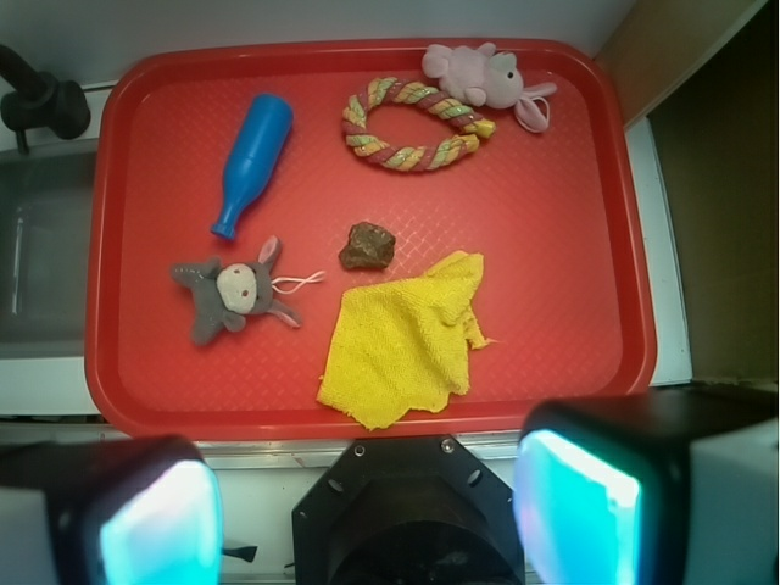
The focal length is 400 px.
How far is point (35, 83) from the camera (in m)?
0.265
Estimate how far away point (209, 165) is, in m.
0.294
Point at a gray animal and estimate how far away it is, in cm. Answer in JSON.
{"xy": [235, 294], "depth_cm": 24.9}
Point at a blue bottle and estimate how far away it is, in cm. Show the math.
Location: (252, 163)
Edges: (220, 237), (279, 96)
Span in pixels = √((279 − 220)² + (237 − 96)²) = 153 px
Actual span ≈ 10.5 cm
Distance = focal length × actual span / span in pixels = 400 × 10.5 / 153 = 27.5 cm
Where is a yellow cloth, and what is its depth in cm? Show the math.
Location: (404, 339)
Edges: (322, 375), (477, 321)
Span in pixels = √((477 − 322)² + (375 − 321)²) = 164 px
Actual span ≈ 11.1 cm
Distance = focal length × actual span / span in pixels = 400 × 11.1 / 164 = 27.1 cm
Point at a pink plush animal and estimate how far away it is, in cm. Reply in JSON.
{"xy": [477, 74], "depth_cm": 28.5}
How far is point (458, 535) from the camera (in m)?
0.198
